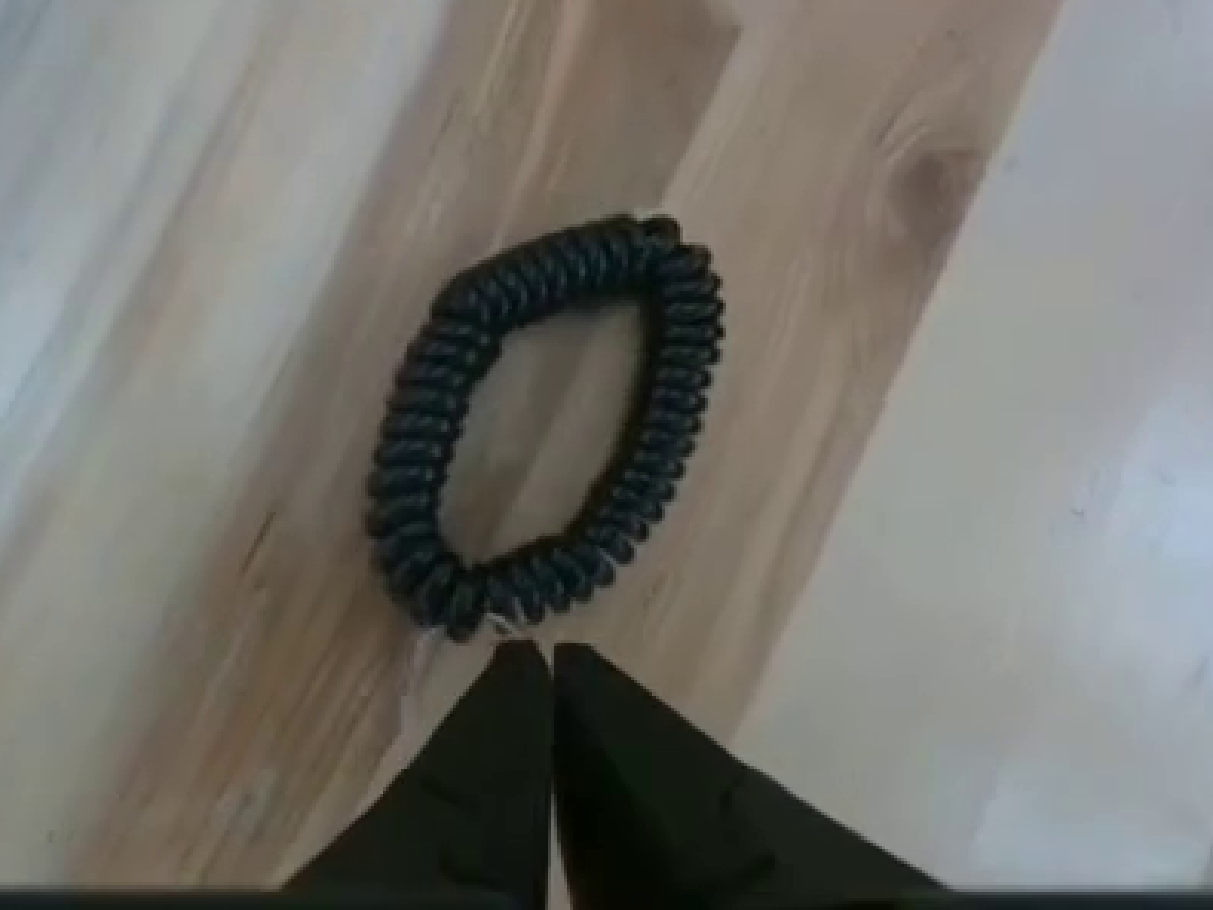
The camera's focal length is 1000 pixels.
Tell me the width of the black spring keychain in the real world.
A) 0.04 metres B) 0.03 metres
A

